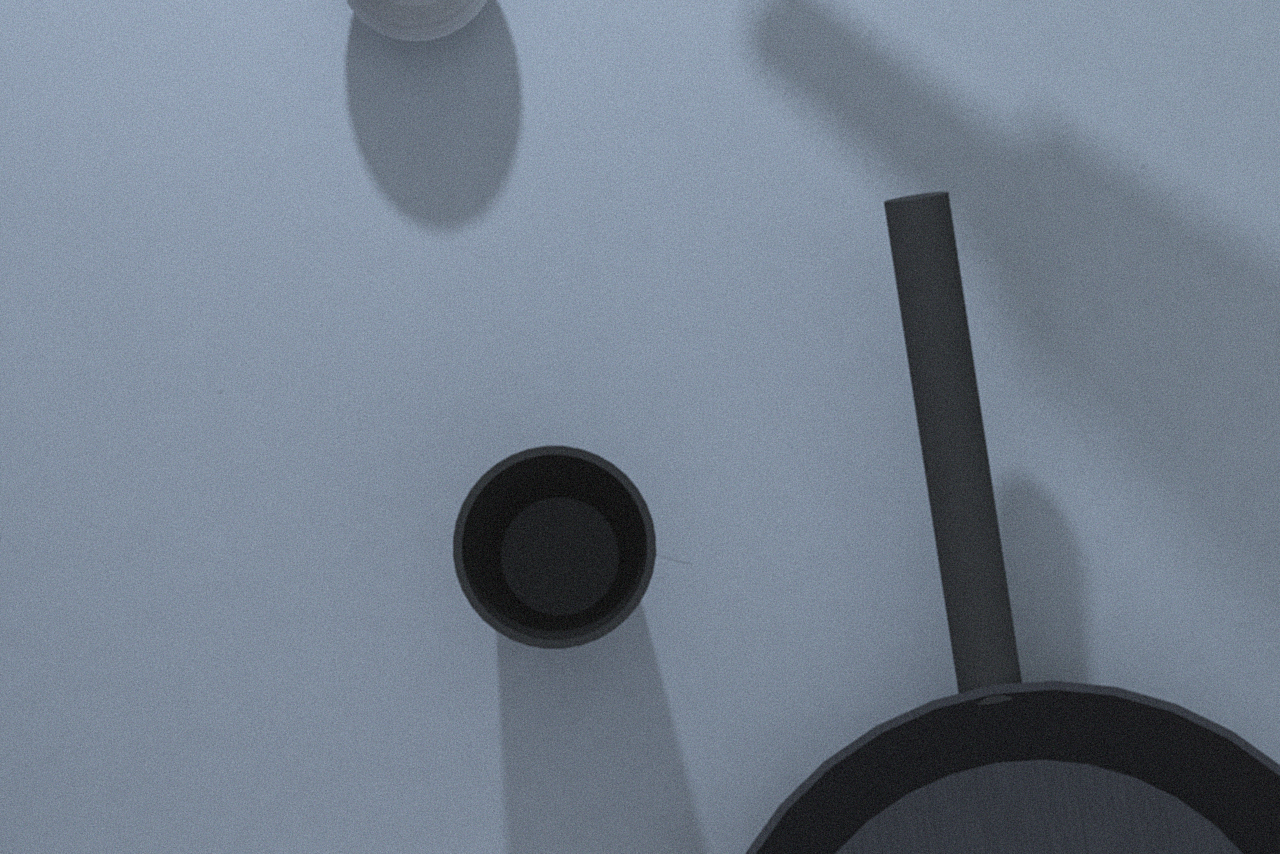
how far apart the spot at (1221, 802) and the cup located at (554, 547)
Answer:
~0.25 metres.
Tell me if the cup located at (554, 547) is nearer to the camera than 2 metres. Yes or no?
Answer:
Yes.
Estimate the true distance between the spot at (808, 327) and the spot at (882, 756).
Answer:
~0.15 metres.
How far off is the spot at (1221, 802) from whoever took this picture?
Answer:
~1.41 metres.
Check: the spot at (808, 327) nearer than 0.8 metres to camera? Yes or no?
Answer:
No.
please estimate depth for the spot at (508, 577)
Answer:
~1.43 metres.
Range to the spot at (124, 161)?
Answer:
~1.44 metres.
